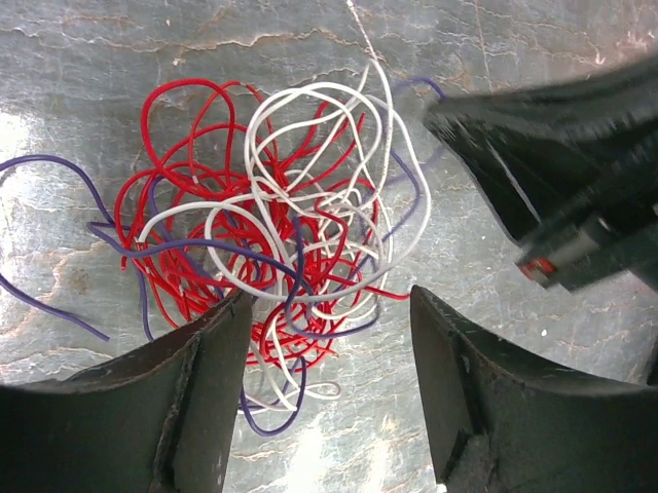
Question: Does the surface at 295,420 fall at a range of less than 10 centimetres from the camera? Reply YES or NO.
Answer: NO.

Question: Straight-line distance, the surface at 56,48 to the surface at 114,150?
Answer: 3.9 centimetres or so.

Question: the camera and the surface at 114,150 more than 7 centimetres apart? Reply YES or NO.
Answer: YES.

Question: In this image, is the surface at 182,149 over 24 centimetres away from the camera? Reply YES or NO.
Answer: NO.

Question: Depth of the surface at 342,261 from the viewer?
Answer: Roughly 22.5 centimetres from the viewpoint.

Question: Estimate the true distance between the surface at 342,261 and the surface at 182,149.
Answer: Roughly 10.1 centimetres.

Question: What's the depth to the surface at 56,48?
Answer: Maybe 14.3 centimetres.

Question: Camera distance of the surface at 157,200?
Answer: Approximately 17.2 centimetres.

